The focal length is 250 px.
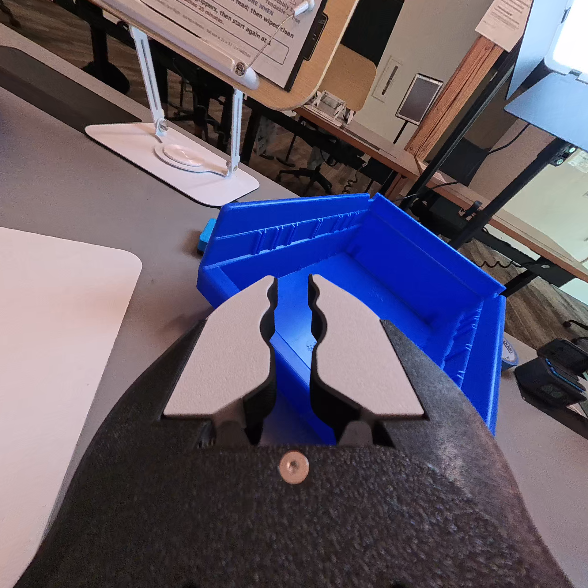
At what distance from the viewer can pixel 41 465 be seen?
129 millimetres

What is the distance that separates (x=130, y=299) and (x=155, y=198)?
0.170 meters

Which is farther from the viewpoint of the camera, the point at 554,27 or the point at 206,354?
the point at 554,27

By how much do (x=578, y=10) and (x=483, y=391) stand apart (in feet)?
1.688

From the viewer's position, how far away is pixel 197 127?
80.87 inches

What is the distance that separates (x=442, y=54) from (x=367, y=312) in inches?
248.72

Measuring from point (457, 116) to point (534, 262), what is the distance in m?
1.740

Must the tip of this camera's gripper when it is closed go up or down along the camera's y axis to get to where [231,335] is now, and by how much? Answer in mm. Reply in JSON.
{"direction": "down", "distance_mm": 23}

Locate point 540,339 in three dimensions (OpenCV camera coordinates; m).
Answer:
(2.434, 0.453, 2.440)

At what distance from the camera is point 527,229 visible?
65.05 inches

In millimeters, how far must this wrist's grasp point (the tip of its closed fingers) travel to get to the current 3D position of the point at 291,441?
128

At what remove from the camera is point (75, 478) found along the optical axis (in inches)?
2.00

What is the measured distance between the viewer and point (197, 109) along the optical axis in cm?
188.5

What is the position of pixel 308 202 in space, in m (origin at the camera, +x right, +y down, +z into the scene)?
(0.014, -0.091, 0.244)

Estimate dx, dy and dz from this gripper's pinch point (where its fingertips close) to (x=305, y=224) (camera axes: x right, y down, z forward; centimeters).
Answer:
(1.3, -6.7, 12.1)

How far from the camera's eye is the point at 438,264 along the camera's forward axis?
346 millimetres

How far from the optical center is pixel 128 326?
196 mm

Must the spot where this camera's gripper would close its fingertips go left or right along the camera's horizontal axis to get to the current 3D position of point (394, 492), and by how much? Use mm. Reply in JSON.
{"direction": "right", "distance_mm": 19}

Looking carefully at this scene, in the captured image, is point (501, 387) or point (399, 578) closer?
point (399, 578)

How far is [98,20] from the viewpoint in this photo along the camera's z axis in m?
1.465

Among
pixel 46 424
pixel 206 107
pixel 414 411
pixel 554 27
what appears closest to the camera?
pixel 414 411

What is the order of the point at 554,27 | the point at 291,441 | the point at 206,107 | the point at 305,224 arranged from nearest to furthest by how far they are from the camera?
1. the point at 291,441
2. the point at 305,224
3. the point at 554,27
4. the point at 206,107

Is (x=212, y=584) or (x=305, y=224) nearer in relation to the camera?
(x=212, y=584)

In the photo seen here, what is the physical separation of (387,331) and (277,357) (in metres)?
0.096

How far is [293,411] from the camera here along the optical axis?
0.203 metres

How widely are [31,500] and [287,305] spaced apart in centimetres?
21.7

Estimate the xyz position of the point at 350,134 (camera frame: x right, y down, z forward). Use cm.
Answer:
(31.4, -88.3, 136.9)
